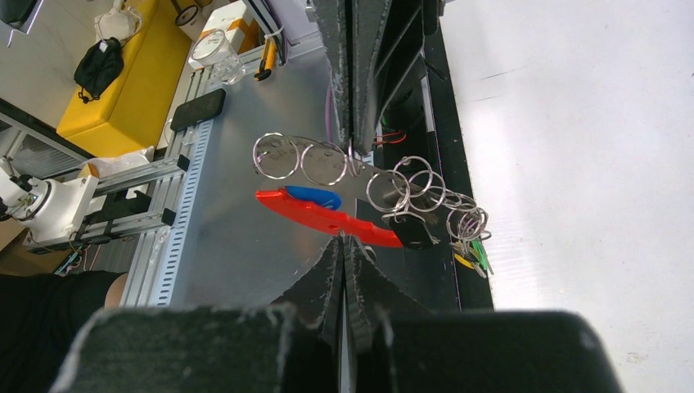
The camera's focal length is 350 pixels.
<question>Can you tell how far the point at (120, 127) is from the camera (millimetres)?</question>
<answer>About 2077 mm</answer>
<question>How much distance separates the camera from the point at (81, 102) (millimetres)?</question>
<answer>About 2063 mm</answer>
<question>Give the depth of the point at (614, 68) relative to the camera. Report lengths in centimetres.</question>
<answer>About 46.2 cm</answer>
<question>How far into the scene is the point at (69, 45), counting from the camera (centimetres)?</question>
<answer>About 209.1 cm</answer>
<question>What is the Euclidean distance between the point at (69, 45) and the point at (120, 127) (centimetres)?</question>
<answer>About 58.8 cm</answer>
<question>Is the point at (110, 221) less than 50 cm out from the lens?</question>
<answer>No</answer>
